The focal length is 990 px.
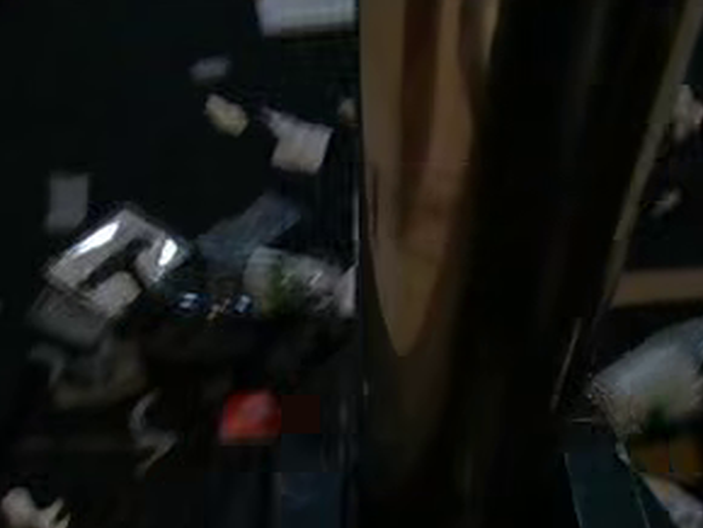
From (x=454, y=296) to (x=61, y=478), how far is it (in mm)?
858

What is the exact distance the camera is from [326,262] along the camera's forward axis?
3.328 feet

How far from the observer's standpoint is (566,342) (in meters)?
0.068

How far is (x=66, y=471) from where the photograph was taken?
866 mm

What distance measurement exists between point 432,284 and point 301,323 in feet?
2.790

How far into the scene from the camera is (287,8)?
133.3 centimetres

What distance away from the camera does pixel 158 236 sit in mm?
1045

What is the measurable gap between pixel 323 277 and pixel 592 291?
0.909m

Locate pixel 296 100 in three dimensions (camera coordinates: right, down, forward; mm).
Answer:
(-66, -200, 1207)

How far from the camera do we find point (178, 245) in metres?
1.037

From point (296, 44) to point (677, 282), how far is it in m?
0.585

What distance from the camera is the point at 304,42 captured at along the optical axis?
4.231 feet

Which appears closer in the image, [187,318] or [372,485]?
[372,485]

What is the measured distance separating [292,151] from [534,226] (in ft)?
3.565

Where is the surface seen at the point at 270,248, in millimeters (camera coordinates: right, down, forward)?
(-85, -16, 1036)

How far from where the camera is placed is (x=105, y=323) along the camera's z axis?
96.8cm

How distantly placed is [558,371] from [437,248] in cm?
1.3

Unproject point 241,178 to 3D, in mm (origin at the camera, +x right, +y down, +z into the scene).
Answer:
(-125, -97, 1118)

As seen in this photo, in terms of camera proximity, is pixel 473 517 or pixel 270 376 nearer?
pixel 473 517

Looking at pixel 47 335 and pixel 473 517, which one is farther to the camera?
pixel 47 335

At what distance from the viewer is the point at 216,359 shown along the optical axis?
0.902 m
